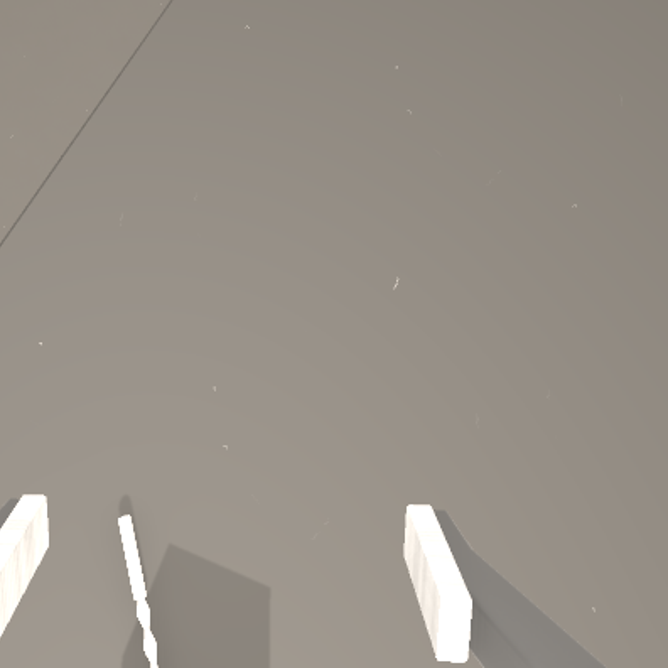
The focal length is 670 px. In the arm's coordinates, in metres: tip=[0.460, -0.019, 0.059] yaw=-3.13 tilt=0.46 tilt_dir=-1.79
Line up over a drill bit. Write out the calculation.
Drill bit: pixel (137, 586)
Going straight down, the gripper lands at: (207, 481)
Offset right in the picture ≈ -0.030 m
Offset up in the picture ≈ -0.045 m
Picture right, in the arm's axes = (cos(yaw), sin(yaw)) = (cos(-3.13), sin(-3.13)) = (-1.000, -0.012)
Picture up, in the arm's axes = (-sin(yaw), cos(yaw)) = (0.012, -1.000)
Move = offset right * picture right + offset up * picture up = -0.030 * (-1.000, -0.012) + (-0.045) * (0.012, -1.000) = (0.029, 0.045) m
Target = tip + move = (0.460, -0.019) + (0.029, 0.045) = (0.489, 0.026) m
Distance to move = sqrt(0.029^2 + 0.045^2) = 0.054 m
Lined up before the move (within 0.02 m)? 0.054 >= 0.02, so no
